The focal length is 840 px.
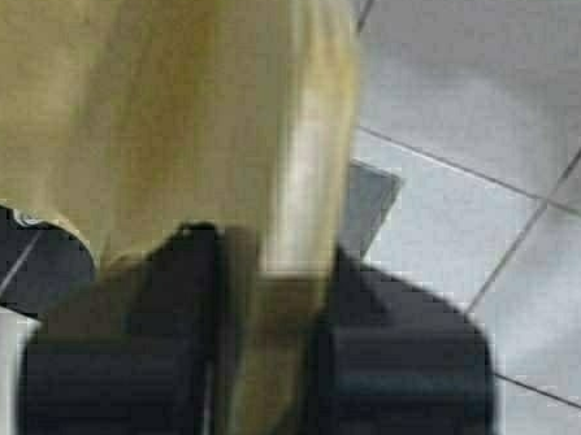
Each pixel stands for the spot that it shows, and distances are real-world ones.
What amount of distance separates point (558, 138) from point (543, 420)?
450 mm

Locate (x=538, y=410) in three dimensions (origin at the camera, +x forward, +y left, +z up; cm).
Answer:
(117.0, -34.2, -26.8)

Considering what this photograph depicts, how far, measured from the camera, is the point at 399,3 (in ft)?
2.851

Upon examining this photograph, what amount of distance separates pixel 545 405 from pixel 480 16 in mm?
576

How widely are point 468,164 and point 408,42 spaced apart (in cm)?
16.6

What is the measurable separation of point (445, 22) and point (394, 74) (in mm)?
79

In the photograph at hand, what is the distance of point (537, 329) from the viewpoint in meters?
1.086

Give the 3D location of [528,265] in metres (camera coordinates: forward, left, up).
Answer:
(1.031, -0.290, -0.059)

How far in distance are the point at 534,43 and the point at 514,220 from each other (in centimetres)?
22.4

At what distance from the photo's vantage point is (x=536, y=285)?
1.046m

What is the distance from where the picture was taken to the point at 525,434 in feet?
3.931

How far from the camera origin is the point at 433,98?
0.925 meters

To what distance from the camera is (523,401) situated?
1.163m

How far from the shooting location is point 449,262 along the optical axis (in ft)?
3.426

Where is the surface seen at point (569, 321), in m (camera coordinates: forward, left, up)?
(1.071, -0.354, -0.132)

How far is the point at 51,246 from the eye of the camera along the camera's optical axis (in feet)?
3.529

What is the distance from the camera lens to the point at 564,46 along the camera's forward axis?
87.0 centimetres

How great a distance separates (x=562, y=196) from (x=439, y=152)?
0.151m
